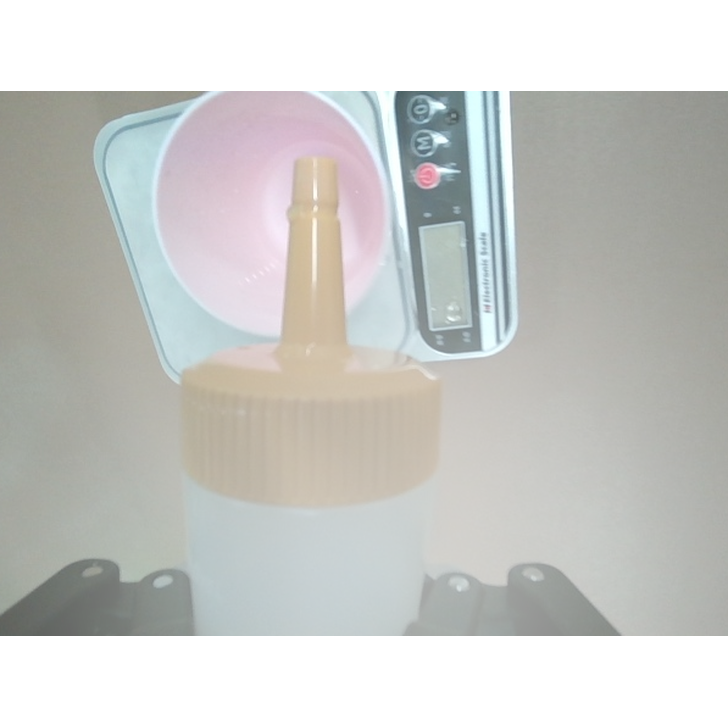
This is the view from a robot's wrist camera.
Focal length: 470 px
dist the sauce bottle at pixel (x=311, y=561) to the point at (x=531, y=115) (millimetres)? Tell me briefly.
Just about 231 mm.

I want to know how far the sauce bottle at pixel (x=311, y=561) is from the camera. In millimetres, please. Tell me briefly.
90 mm.

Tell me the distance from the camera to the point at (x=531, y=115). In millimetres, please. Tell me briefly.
230 mm.

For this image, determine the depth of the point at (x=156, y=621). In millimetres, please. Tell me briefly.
About 94 mm from the camera.

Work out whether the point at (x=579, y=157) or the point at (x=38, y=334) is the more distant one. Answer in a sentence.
I think the point at (x=38, y=334).

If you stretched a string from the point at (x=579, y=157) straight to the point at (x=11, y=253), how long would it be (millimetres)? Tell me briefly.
Roughly 339 mm.

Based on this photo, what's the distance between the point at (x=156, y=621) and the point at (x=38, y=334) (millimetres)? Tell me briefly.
Estimated: 293 mm.

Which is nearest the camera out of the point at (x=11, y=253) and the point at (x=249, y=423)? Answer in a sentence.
The point at (x=249, y=423) is the nearer one.

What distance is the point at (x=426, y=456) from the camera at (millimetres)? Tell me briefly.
Roughly 302 mm from the viewpoint.

